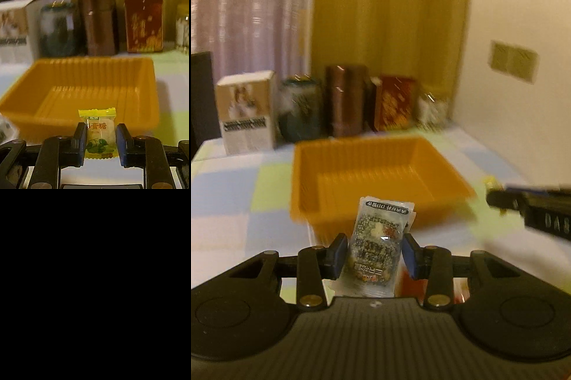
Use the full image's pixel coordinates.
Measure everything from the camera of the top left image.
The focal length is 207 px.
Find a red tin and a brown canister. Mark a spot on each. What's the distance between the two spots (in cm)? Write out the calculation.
Red tin: at (144, 25), depth ≈ 55.5 cm
Brown canister: at (99, 23), depth ≈ 55.9 cm
Offset in the image plane ≈ 12.4 cm
Depth offset = 55.9 − 55.5 = 0.4 cm
Straight-line distance = √(offset in the image plane² + depth offset²) = √(12.4² + 0.4²) = 12.4 cm
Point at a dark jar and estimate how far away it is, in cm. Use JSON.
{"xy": [59, 29], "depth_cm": 56.9}
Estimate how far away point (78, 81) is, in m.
0.468
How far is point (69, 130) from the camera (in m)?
0.296
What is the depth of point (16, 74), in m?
0.556
